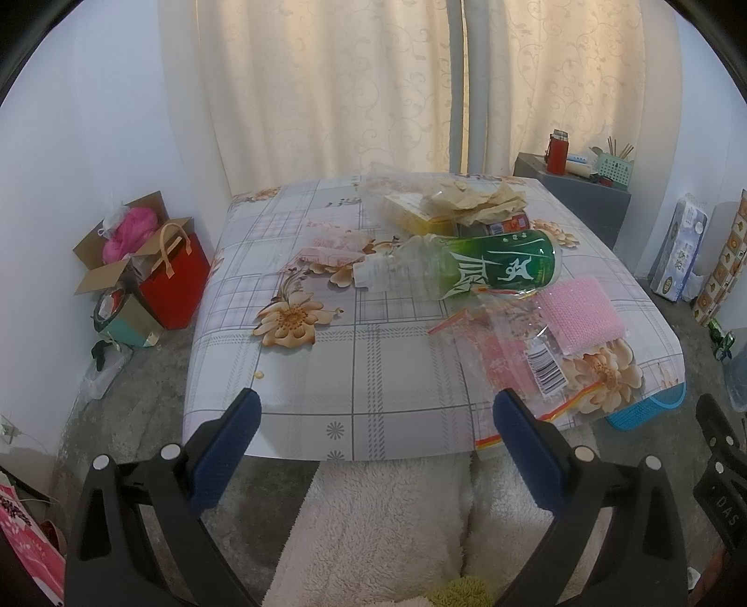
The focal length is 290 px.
What depth would a depth sensor at the camera report for the green bottle at (432, 266), in mm? Number only.
281
Ignore everything else; how wide is the green bottle at (432, 266), in mm? Number only.
57
Give me the direct distance from the green bottle at (432, 266) to the red paper bag at (172, 292). I need it in mm. Number only.
1053
